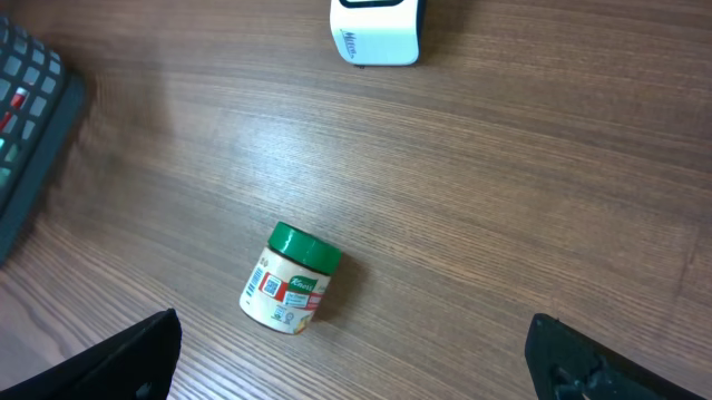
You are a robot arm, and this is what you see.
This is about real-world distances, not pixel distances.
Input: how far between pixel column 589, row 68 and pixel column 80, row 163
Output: 25.4 in
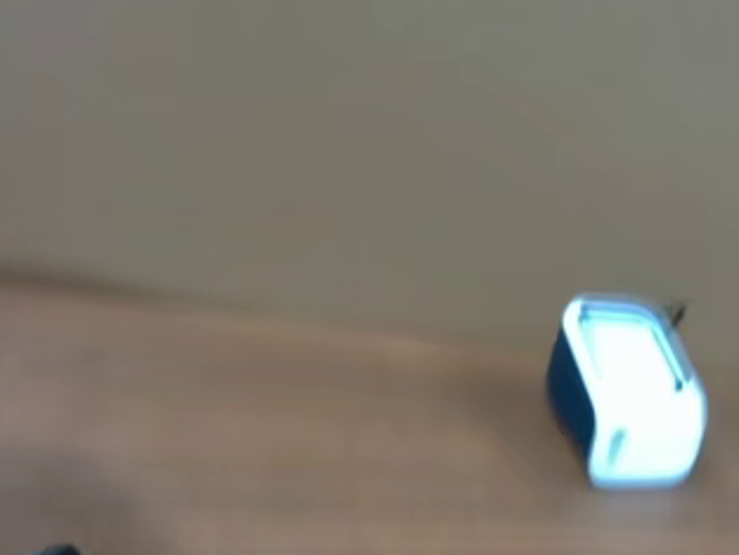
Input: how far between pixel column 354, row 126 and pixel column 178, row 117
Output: 5.1 in
